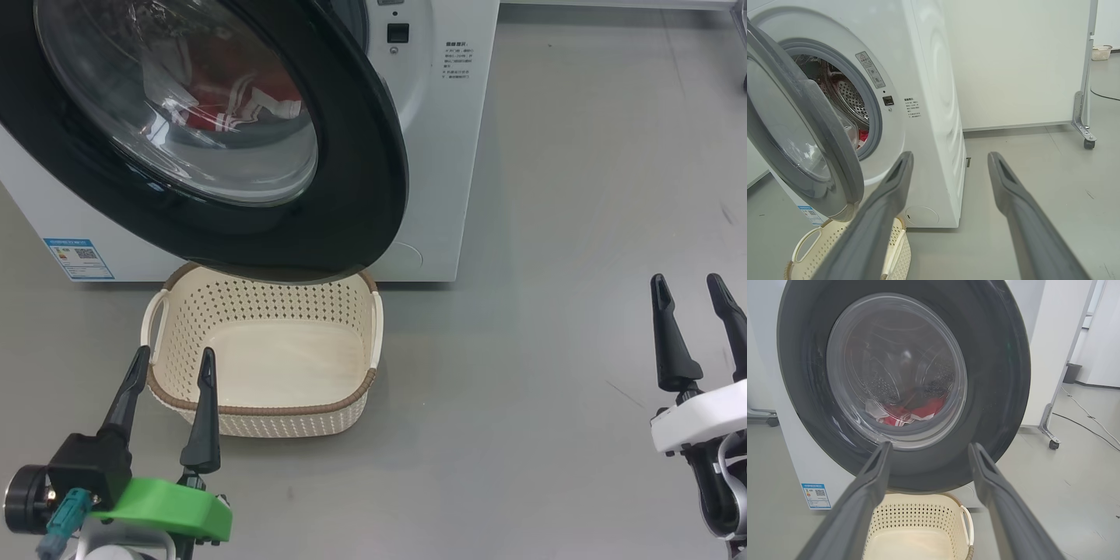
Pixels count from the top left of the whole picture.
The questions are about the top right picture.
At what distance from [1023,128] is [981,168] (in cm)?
47.6

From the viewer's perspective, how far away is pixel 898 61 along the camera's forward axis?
1.278 ft

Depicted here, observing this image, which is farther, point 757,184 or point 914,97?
point 757,184

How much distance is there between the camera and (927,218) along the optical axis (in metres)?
0.618

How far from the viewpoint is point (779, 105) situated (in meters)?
0.530

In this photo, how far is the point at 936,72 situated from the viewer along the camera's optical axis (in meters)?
0.517

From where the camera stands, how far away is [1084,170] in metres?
0.767

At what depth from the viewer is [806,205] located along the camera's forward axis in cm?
69.1

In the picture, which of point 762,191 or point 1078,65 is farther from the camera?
point 762,191

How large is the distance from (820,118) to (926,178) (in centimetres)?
32.3

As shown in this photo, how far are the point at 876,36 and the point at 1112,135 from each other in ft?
3.872

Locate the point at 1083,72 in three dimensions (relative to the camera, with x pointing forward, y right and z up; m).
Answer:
(0.859, 0.686, 0.313)

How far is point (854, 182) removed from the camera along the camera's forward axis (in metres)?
0.319

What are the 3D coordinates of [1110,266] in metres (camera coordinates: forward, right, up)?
(0.442, 0.461, -0.328)

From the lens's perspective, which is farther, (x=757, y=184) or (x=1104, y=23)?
(x=1104, y=23)

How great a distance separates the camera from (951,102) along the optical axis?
0.733 metres

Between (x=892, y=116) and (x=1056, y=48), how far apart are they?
31.58 inches
